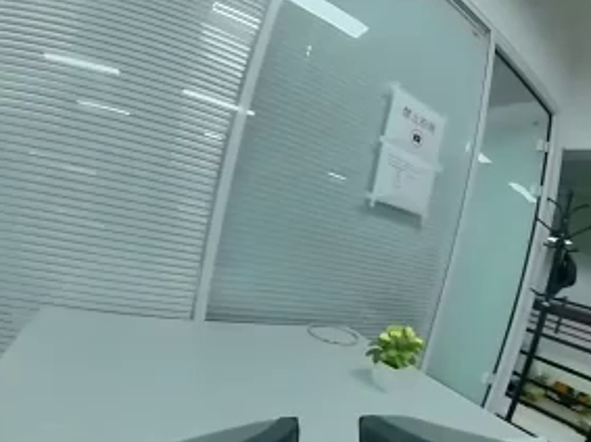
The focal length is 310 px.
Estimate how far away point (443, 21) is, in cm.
115.7
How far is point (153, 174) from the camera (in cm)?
77.5
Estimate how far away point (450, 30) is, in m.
1.18
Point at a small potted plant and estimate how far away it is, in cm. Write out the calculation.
Pixel: (393, 355)
Edge pixels: (374, 379), (417, 336)
Apparent size = √((417 - 374)² + (379 - 336)²) = 61 px
Real size ≈ 14.2 cm
Depth = focal length · real size / apparent size = 310 · 14.2 / 61 = 72.2 cm
